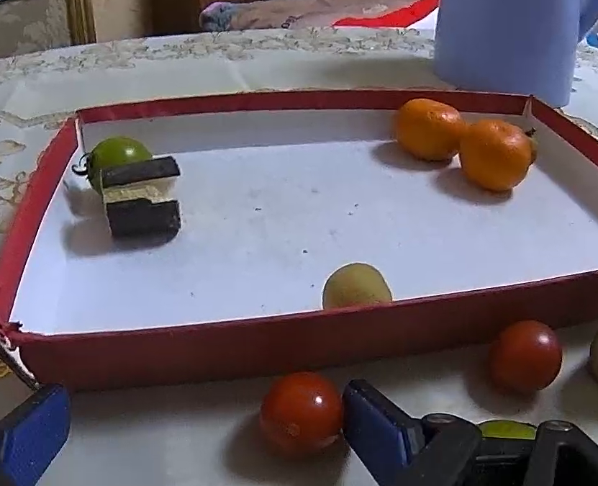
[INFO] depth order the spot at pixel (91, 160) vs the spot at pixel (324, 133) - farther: the spot at pixel (324, 133)
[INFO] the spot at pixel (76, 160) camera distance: 29 cm
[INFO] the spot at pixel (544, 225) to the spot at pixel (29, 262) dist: 26 cm
